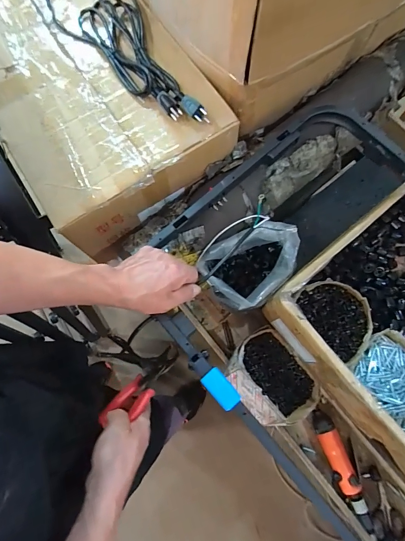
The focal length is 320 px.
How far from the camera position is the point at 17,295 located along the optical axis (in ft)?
1.185

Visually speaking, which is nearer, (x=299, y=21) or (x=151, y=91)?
(x=299, y=21)

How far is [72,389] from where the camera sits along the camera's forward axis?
25.62 inches

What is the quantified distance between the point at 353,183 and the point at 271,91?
345mm

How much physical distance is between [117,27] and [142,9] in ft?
0.217

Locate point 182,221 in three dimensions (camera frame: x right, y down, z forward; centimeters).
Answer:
(-3.2, -8.0, 52.4)

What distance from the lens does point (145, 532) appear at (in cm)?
144.0

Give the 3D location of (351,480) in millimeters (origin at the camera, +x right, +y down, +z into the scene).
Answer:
(291, 411, 623)

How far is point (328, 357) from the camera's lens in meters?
0.513

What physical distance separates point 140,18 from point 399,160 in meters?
0.522

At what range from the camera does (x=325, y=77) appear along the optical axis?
0.607 metres

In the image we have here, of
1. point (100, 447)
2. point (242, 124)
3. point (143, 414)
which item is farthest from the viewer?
point (242, 124)

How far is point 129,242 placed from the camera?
56.4 centimetres

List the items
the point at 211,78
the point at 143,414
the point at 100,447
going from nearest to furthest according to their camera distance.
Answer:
the point at 100,447 < the point at 143,414 < the point at 211,78

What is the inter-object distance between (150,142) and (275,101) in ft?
0.832

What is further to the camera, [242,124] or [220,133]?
[242,124]

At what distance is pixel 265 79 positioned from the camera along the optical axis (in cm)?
51.7

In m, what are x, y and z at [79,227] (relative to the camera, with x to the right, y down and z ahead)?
(-0.192, -0.067, 0.499)

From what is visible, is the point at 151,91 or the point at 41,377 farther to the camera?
the point at 41,377

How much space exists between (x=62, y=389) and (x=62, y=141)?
0.452 meters

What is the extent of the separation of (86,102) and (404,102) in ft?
3.531

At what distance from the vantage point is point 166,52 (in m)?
0.563

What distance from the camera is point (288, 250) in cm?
58.3
